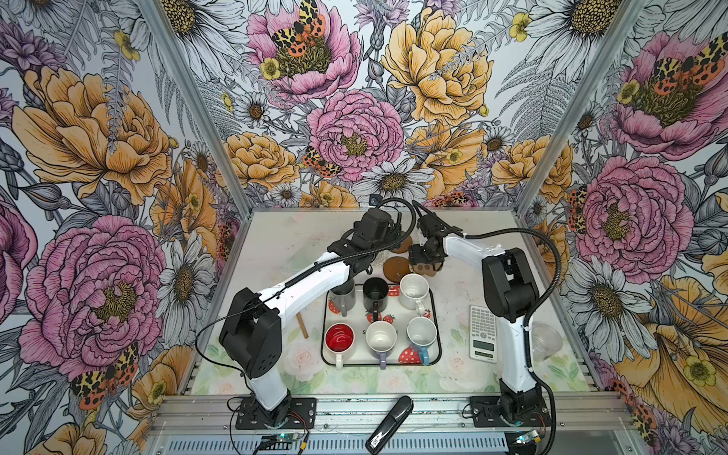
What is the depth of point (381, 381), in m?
0.809
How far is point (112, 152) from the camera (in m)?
0.629
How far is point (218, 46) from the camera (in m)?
0.816
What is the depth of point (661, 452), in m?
0.674
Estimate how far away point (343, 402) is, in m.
0.786
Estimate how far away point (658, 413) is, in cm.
68.0
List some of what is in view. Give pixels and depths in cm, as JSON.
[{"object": "white mug blue handle", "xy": [420, 330], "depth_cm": 86.6}, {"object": "red inside white mug", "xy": [339, 338], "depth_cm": 86.0}, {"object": "white strawberry tray", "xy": [396, 333], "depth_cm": 80.3}, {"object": "white mug purple handle", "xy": [380, 336], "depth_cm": 87.8}, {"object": "black stapler", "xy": [404, 406], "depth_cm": 70.9}]
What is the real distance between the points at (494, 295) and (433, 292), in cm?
38.7
